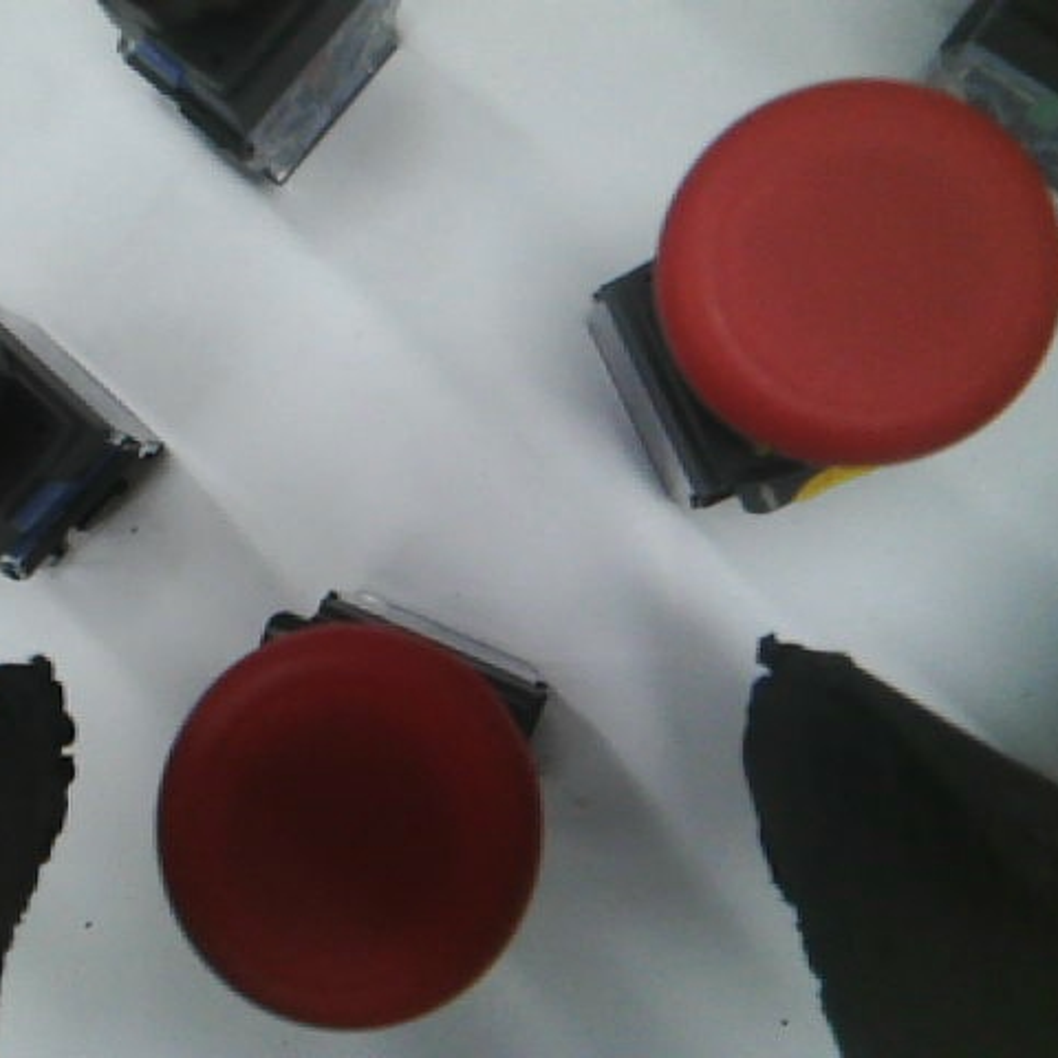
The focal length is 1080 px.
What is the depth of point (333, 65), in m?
0.170
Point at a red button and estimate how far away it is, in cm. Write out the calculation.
Pixel: (860, 252)
Edge pixels: (860, 80), (860, 463)
Apparent size = 463 - 80 = 383 px
Actual size ≈ 3.7 cm
Distance from the camera = focal length × actual size / apparent size = 1080 × 3.7 / 383 = 10.4 cm
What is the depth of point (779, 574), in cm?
17.7
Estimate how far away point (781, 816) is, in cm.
11.0
